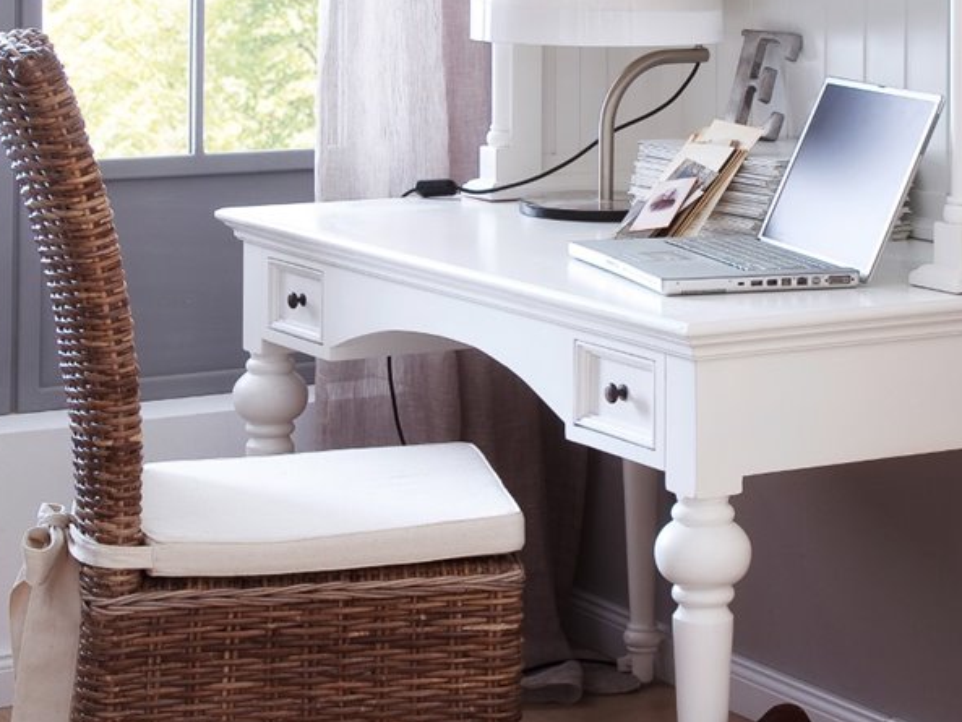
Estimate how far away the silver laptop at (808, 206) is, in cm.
233.2
